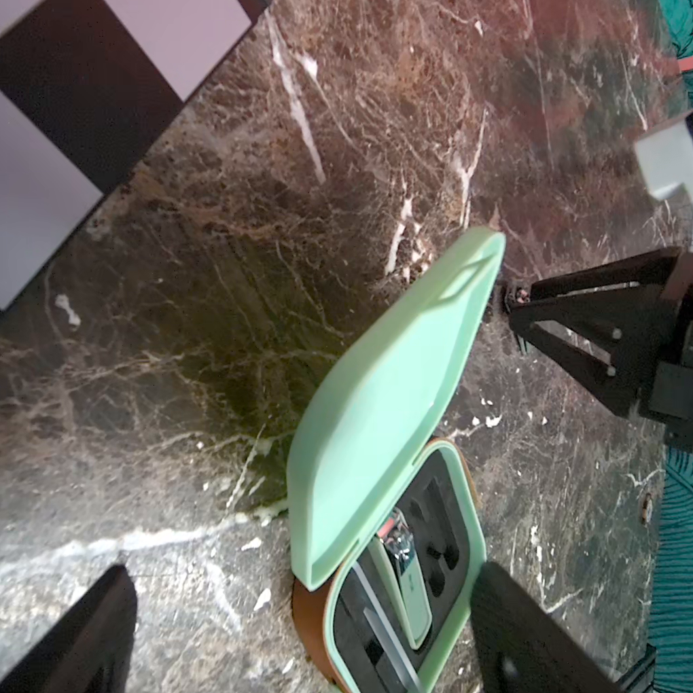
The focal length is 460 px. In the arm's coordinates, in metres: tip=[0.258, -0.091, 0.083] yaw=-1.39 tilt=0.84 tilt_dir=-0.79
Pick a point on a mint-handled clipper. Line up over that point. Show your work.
Mint-handled clipper: at (408, 596)
Spot straight below the gripper: (156, 493)
Gap right in the picture ≈ 0.114 m
Gap up in the picture ≈ -0.071 m
Picture right, in the arm's axes = (cos(yaw), sin(yaw)) = (cos(-1.39), sin(-1.39)) = (0.180, -0.984)
Picture up, in the arm's axes = (-sin(yaw), cos(yaw)) = (0.984, 0.180)
Move = gap right · picture right + gap up · picture up = 0.114 · (0.180, -0.984) + (-0.071) · (0.984, 0.180) = (-0.049, -0.125) m
Target = tip + move = (0.258, -0.091) + (-0.049, -0.125) = (0.209, -0.216) m
Length of the move = √((-0.049)² + (-0.125)²) = 0.134 m
Already lined up (within 0.02 m)? 0.134 ≥ 0.02, so no
